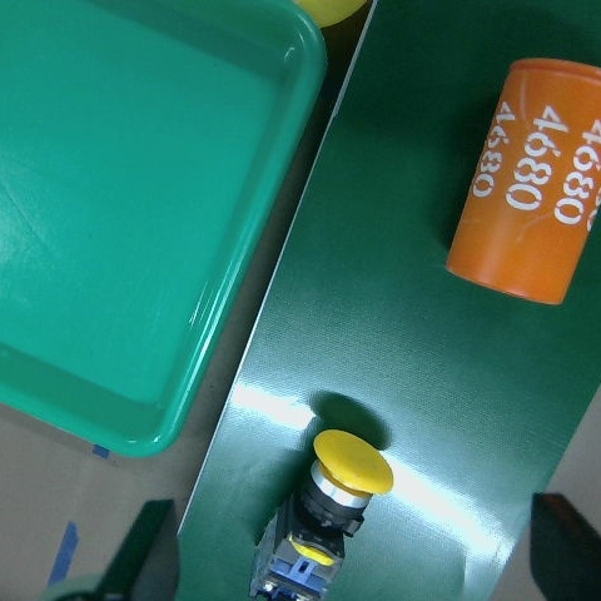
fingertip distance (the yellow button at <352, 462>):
0.093 meters
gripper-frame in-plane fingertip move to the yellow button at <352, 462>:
right by 0.008 meters, then down by 0.022 meters
